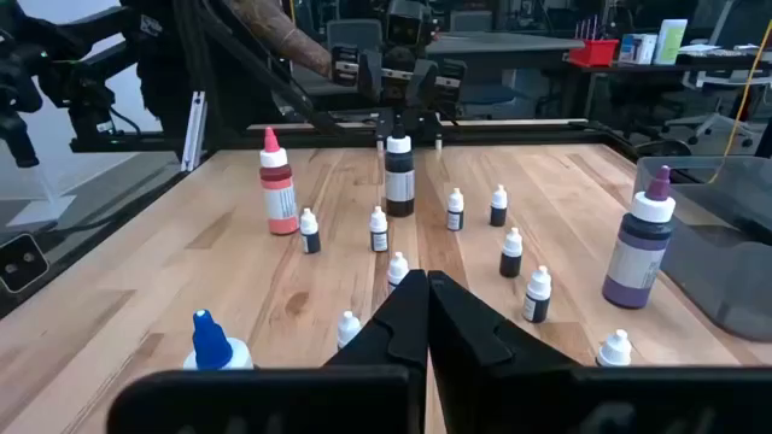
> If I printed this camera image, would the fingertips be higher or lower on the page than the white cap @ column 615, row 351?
The fingertips are higher in the camera image.
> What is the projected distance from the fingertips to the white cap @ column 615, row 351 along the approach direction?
Approximately 9.8 cm.
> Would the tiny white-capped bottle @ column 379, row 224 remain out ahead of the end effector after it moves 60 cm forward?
no
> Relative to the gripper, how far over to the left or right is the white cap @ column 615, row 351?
Should be 12.6 cm right.
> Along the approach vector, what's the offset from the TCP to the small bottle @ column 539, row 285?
Looks like 16.7 cm.
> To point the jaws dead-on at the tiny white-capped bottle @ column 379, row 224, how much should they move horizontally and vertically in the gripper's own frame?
It's 2.4 cm left and 8.9 cm down in the gripper's frame.
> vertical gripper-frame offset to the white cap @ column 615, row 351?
Go 10.3 cm down.
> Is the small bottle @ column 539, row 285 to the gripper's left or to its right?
Hmm, right.
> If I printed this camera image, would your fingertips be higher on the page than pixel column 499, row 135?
No.
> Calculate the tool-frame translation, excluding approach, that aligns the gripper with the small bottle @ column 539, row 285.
To center the small bottle @ column 539, row 285 on the tool axis, the gripper moves 10.3 cm right and 9.6 cm down.
